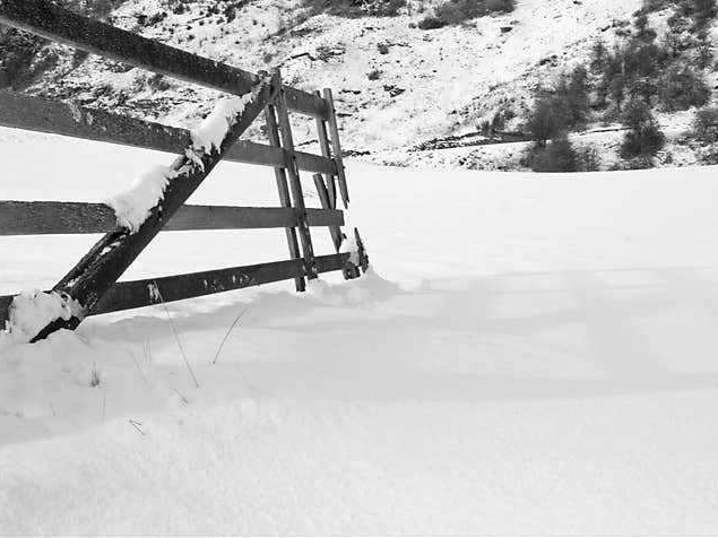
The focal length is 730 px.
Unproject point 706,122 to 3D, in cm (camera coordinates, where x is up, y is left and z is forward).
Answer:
(322, -760, 1599)

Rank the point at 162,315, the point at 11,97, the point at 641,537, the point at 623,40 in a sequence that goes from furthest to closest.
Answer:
the point at 623,40
the point at 162,315
the point at 11,97
the point at 641,537

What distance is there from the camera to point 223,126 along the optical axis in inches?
141

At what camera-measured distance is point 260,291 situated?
4146 millimetres

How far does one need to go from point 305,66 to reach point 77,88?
718 centimetres

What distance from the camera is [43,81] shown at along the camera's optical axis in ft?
74.5

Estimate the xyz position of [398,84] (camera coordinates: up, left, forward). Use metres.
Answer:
(5.77, -1.23, 22.47)

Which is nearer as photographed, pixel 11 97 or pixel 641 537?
pixel 641 537

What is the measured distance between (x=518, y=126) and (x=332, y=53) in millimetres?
8318

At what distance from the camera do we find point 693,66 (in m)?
18.8

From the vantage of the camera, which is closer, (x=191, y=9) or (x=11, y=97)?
(x=11, y=97)

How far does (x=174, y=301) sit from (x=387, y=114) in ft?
60.9

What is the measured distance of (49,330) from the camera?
2.45 meters

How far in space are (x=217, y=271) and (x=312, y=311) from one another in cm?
52

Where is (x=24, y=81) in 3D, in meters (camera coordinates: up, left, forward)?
(5.98, 10.70, 22.74)

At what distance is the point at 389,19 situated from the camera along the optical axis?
2563cm

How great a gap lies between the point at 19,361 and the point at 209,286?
48.9 inches

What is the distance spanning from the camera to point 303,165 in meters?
4.79

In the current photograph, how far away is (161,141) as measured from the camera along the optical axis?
10.5 feet

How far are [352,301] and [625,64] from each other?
1793 cm

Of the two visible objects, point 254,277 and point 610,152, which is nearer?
point 254,277

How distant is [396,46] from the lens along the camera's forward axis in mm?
24168

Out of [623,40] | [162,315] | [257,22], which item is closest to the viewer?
[162,315]
